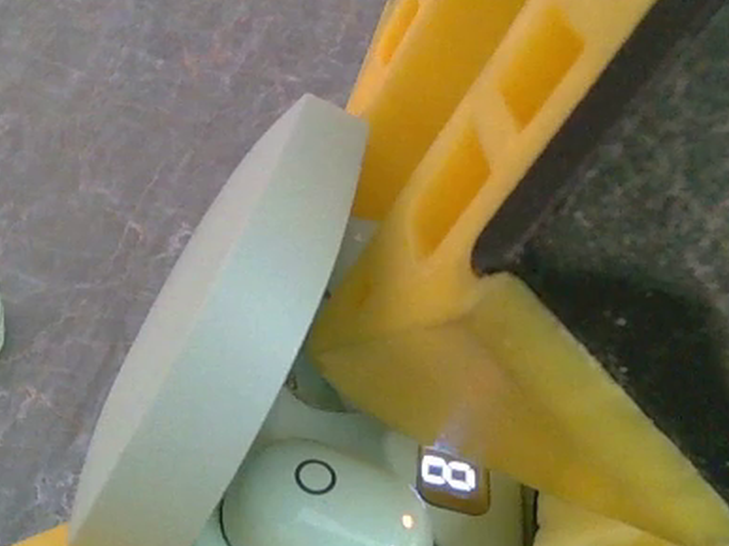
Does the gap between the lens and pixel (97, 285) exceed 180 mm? yes
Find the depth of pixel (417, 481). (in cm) 8.2 cm
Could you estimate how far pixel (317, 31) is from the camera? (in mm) 621 mm
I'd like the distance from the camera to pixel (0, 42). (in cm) 53.7 cm
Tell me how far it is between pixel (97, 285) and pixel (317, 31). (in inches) 12.4 in
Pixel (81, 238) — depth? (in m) 0.435 m
